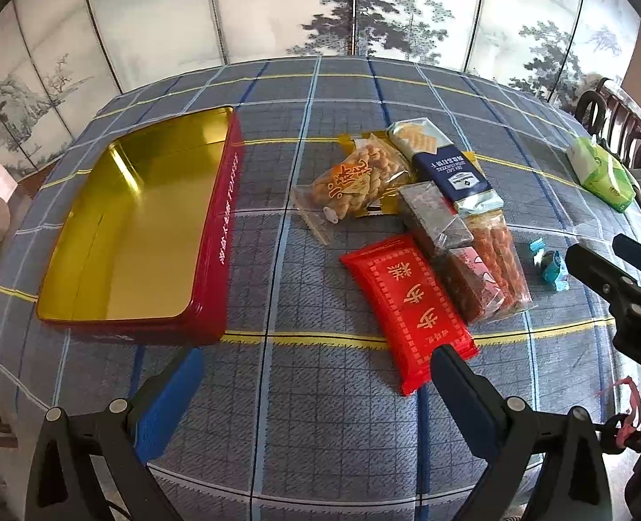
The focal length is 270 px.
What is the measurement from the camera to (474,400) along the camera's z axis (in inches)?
2.63

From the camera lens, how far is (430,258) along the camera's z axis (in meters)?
0.191

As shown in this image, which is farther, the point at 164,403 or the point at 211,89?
the point at 211,89

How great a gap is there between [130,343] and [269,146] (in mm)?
240

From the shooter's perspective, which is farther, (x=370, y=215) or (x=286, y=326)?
(x=370, y=215)

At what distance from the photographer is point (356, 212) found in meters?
0.219

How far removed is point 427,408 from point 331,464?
0.069 meters

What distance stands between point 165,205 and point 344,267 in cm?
19.1

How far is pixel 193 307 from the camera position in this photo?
0.136 metres

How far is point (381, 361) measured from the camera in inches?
6.45

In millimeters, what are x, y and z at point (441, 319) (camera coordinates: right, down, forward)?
(81, 39, 165)

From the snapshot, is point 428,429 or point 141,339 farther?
point 141,339

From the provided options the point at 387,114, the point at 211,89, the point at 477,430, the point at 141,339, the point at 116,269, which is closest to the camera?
the point at 477,430

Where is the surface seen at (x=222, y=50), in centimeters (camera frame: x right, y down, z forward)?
(-37.3, -81.4, 76.4)

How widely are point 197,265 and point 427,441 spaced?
6.96 inches

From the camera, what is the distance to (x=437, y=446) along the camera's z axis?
0.424ft

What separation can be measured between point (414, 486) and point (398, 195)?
0.686 ft

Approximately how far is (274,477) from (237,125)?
30.4 centimetres

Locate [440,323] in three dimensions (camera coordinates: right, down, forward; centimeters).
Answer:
(8.0, 4.1, 16.4)

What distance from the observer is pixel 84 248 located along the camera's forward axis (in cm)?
20.7

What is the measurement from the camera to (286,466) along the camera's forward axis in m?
0.128

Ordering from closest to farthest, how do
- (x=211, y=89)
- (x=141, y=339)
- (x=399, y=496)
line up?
(x=399, y=496), (x=141, y=339), (x=211, y=89)

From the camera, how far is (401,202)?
20.5 cm
